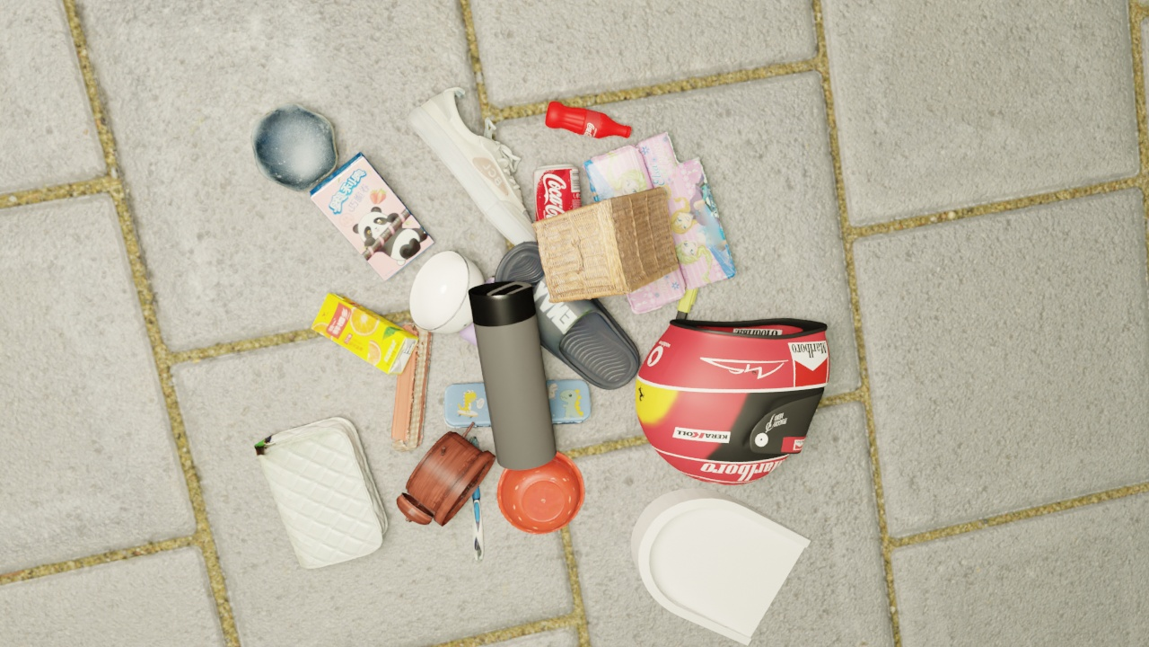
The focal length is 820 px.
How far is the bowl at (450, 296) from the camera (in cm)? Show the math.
Edge pixels: (447, 250), (447, 333)
Real span ≈ 11.2 cm
Span in pixels = 333 − 250 = 83 px
Depth = focal length × real span ÷ span in pixels = 820 × 11.2 ÷ 83 = 110.7 cm
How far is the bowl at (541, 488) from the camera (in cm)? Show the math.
Edge pixels: (497, 493), (584, 493)
Real span ≈ 12.7 cm
Span in pixels = 584 − 497 = 87 px
Depth = focal length × real span ÷ span in pixels = 820 × 12.7 ÷ 87 = 119.7 cm
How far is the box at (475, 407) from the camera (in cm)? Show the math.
Edge pixels: (443, 406), (591, 400)
Real span ≈ 21.0 cm
Span in pixels = √((591 − 443)² + (406 − 400)²) = 148 px
Depth = focal length × real span ÷ span in pixels = 820 × 21.0 ÷ 148 = 116.4 cm
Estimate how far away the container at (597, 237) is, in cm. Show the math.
Edge pixels: (542, 265), (672, 234)
Real span ≈ 17.2 cm
Span in pixels = √((672 − 542)² + (265 − 234)²) = 134 px
Depth = focal length × real span ÷ span in pixels = 820 × 17.2 ÷ 134 = 105.3 cm
